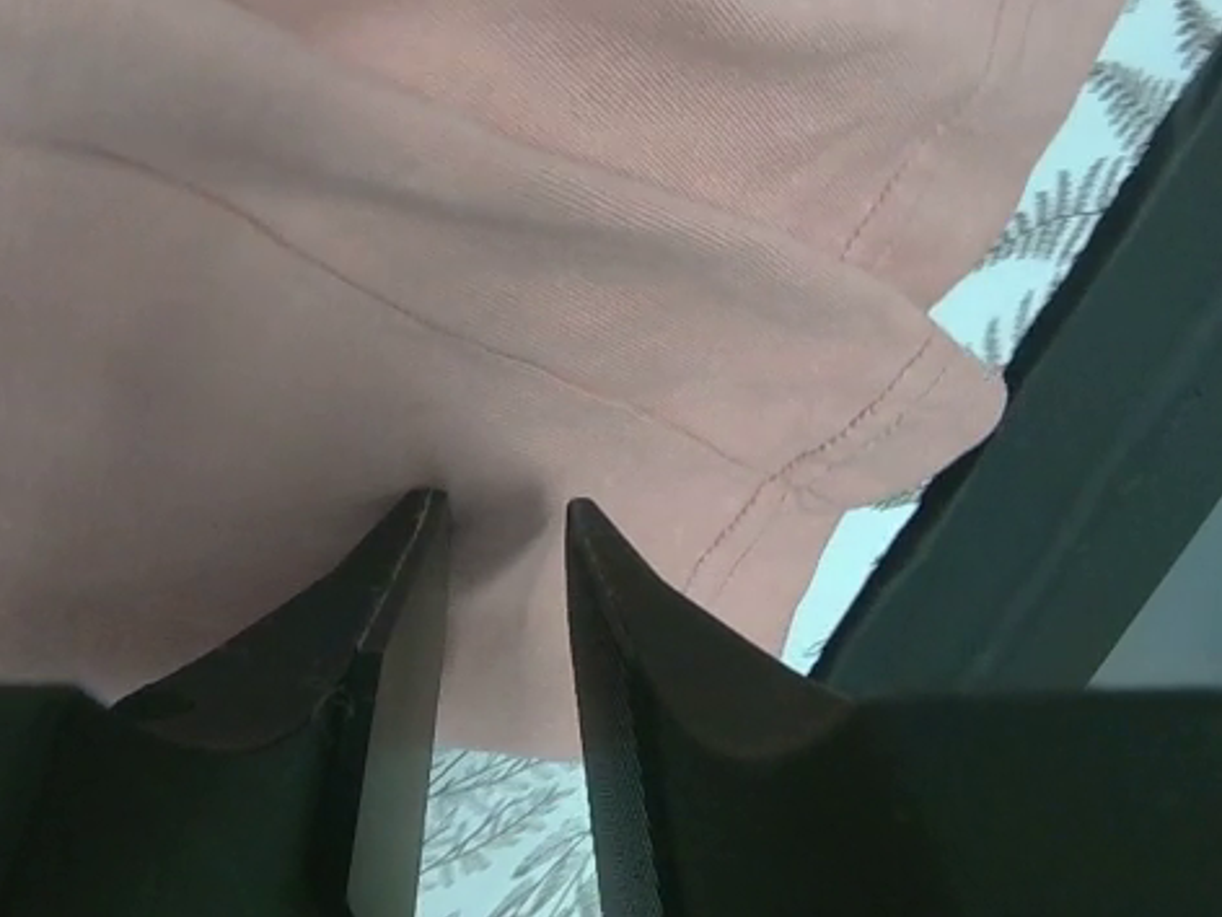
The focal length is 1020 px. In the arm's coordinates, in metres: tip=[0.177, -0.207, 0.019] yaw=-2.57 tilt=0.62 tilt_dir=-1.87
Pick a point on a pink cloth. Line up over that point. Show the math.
Pink cloth: at (226, 151)
Going straight down, the gripper lands at: (481, 497)
Error right in the image ≈ -0.032 m
Error up in the image ≈ 0.056 m
Image right, in the arm's axes = (cos(yaw), sin(yaw)) = (cos(-2.57), sin(-2.57)) = (-0.841, -0.541)
Image up, in the arm's axes = (-sin(yaw), cos(yaw)) = (0.541, -0.841)
Move = error right * image right + error up * image up = -0.032 * (-0.841, -0.541) + 0.056 * (0.541, -0.841) = (0.057, -0.030) m
New position = tip + move = (0.177, -0.207) + (0.057, -0.030) = (0.234, -0.237) m
Distance to move = sqrt(0.057^2 + (-0.030)^2) = 0.064 m
Already lined up (within 0.02 m)? 0.064 >= 0.02, so no
